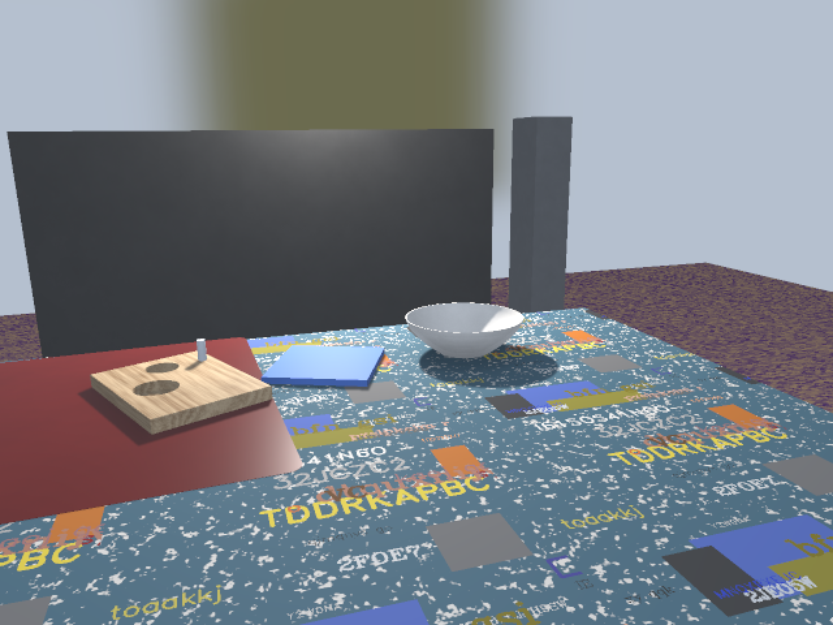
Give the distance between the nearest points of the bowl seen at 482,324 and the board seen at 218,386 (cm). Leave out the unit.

16.8

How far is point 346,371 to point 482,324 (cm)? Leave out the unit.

19.5

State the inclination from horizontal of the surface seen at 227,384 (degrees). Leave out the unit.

0

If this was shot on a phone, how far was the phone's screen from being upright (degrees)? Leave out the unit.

14

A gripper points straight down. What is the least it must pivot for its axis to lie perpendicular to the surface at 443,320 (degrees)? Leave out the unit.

47

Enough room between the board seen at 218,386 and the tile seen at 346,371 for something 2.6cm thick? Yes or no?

no

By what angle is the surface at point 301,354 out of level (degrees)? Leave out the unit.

0

